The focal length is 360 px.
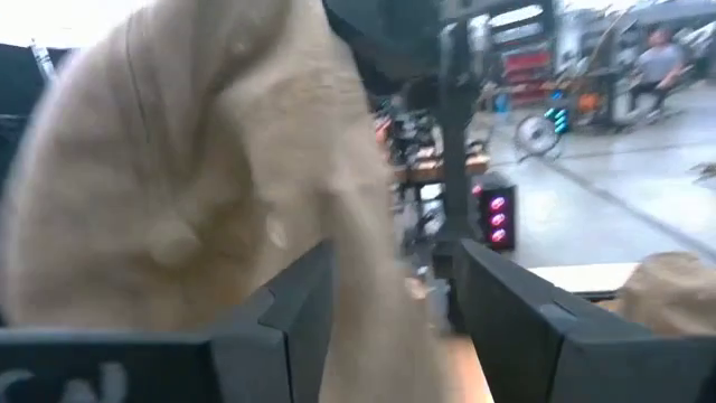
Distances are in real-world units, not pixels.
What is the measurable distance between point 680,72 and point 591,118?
3.411 ft

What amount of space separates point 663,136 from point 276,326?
6210 mm

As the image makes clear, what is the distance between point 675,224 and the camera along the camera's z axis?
2596mm

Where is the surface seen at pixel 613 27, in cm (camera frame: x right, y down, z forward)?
(329.0, -220.4, 458.2)

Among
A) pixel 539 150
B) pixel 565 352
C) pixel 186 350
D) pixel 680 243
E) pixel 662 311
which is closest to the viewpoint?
pixel 186 350

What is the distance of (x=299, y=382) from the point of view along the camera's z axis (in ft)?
0.241

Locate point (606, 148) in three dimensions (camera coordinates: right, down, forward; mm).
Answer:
(3236, -671, 4636)

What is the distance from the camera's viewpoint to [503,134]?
5.002 meters

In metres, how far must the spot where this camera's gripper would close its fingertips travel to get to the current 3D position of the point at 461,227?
0.483

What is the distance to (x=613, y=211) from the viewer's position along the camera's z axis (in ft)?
9.712

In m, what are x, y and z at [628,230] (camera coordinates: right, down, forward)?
(1.991, 0.216, 2.628)

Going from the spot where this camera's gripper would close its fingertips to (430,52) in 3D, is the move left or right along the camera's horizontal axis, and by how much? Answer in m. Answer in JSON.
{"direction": "right", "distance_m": 0.029}

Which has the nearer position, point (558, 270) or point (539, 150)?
point (558, 270)

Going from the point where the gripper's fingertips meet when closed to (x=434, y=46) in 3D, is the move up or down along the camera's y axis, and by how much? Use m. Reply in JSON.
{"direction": "up", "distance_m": 0.101}

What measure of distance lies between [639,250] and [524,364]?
295.5cm

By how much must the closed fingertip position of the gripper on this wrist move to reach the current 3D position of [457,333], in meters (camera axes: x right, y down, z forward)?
(0.158, 0.201, 0.492)

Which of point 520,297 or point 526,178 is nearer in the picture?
point 520,297

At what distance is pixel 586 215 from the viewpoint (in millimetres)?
2976

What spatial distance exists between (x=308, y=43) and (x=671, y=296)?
1.654 ft

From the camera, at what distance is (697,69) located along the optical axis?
4398 millimetres

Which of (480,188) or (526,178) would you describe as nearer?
(480,188)

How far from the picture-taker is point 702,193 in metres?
2.988

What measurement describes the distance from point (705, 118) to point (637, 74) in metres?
1.019

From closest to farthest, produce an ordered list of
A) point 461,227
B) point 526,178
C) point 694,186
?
point 461,227 → point 694,186 → point 526,178

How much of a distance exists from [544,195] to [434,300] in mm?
3354

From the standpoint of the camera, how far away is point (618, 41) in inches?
180.95

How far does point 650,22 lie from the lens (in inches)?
174.89
